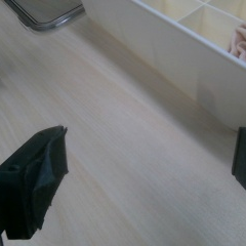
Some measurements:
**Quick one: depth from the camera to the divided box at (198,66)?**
roughly 6 in

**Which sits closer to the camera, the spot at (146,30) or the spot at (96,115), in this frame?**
the spot at (146,30)

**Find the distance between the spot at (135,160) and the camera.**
roughly 7 in

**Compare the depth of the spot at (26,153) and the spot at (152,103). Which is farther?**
the spot at (152,103)

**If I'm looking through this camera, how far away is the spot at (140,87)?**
roughly 9 in

